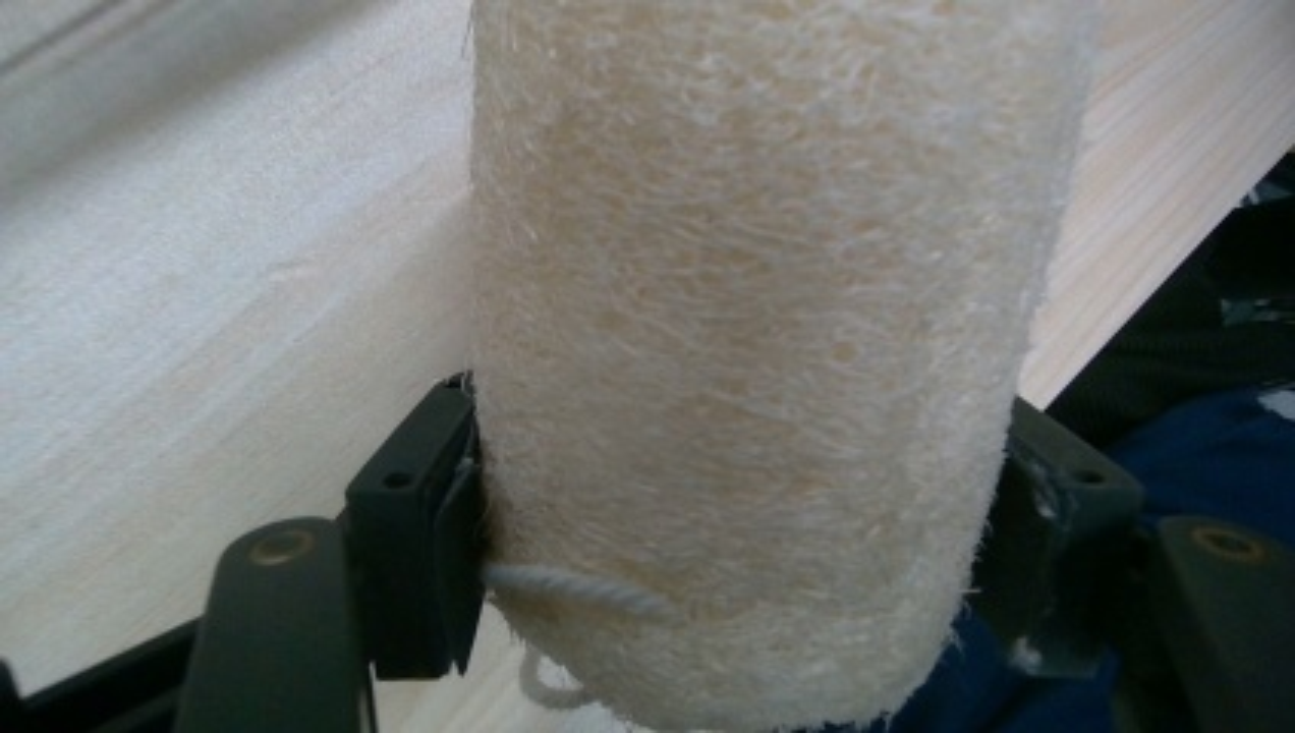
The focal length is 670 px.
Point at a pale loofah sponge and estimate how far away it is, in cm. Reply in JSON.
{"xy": [755, 352], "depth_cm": 5.5}
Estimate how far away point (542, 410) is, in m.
0.06
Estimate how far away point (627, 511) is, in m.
0.06
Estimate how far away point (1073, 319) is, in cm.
18.4
